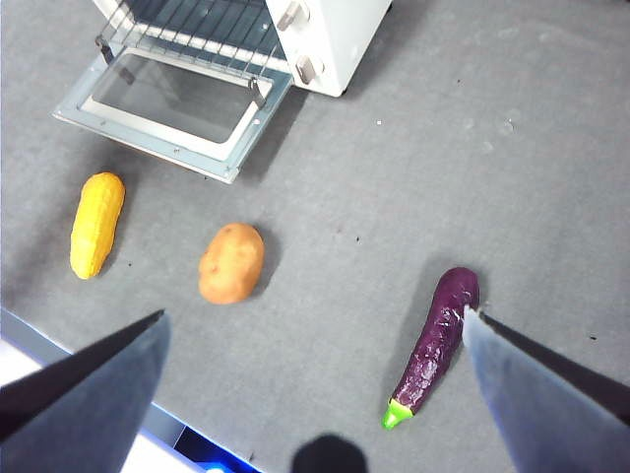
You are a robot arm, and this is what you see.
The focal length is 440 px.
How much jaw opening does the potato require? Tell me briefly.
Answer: Around 6.7 cm, I'd say.
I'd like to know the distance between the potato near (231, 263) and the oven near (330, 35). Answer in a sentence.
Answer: That's roughly 25.5 cm.
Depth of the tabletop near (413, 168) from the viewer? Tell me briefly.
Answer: 51.8 cm from the camera.
